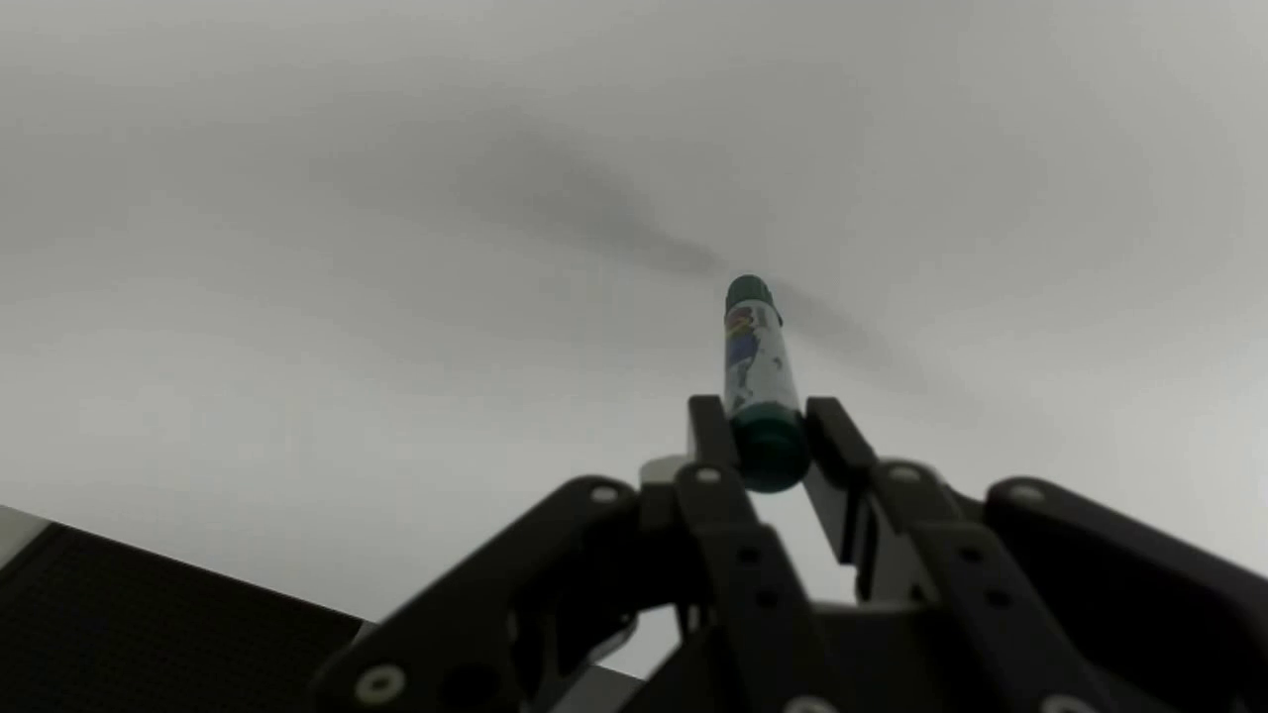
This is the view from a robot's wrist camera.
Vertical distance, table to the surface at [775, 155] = 0 inches
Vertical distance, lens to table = 10 inches
